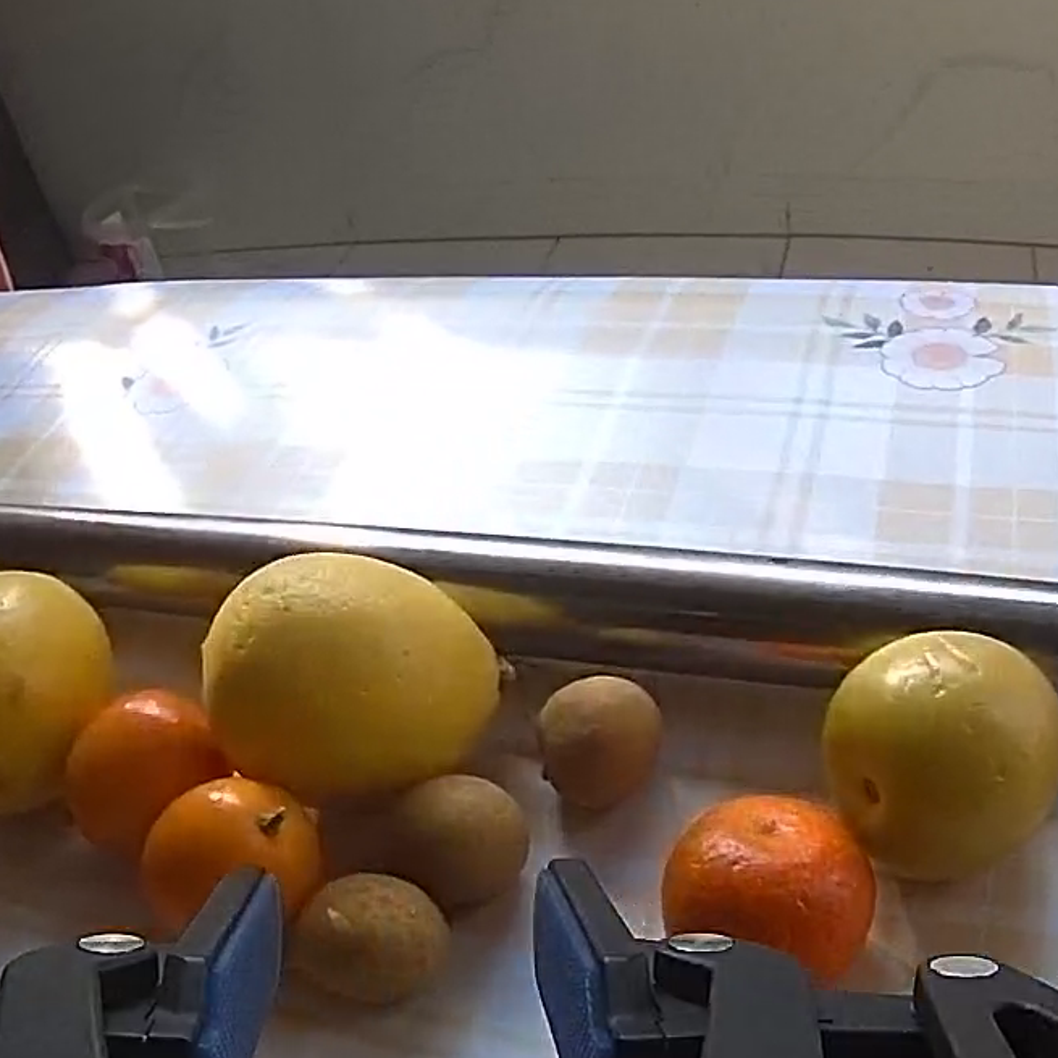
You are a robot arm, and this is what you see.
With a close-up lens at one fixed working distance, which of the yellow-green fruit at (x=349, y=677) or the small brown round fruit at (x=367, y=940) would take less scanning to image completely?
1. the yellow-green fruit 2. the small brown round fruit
2
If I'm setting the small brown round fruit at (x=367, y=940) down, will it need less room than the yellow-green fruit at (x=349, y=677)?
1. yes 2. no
1
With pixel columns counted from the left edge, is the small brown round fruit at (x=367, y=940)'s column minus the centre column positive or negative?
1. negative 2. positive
1
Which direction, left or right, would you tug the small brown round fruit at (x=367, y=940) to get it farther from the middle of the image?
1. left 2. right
1
